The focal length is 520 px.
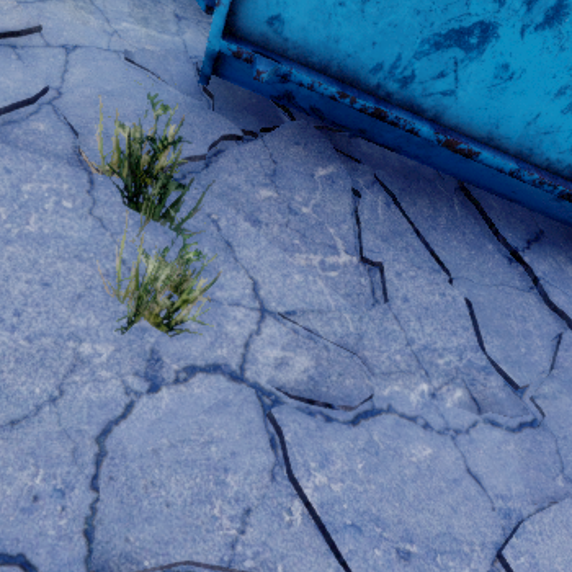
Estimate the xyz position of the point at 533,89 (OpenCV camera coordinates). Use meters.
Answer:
(1.17, -0.93, 2.75)

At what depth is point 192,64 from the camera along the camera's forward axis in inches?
148

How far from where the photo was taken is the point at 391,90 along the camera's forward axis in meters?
2.86

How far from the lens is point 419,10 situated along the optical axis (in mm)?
2580

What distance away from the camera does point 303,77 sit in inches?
110

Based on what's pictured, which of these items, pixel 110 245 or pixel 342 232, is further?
pixel 342 232

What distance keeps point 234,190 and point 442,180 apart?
171cm

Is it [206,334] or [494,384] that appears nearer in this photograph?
[206,334]

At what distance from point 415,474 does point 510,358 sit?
1046mm

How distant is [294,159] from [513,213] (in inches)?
67.4

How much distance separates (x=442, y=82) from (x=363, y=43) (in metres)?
0.44

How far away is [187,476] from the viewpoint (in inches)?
71.7

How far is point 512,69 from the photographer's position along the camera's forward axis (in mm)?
2697

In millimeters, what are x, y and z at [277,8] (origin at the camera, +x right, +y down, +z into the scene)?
(-62, -1327, 2669)

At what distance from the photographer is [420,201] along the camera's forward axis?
369 centimetres

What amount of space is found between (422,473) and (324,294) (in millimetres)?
1000

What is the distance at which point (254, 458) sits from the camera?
1952mm

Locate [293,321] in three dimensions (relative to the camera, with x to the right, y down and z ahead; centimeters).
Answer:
(2, 18, 255)

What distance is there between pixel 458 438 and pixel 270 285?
1.15m

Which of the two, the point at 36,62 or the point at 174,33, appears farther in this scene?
the point at 174,33

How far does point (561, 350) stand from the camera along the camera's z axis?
3.12 metres

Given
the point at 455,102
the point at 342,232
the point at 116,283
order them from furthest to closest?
the point at 342,232
the point at 455,102
the point at 116,283

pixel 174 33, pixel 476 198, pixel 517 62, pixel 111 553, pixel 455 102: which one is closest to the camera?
pixel 111 553
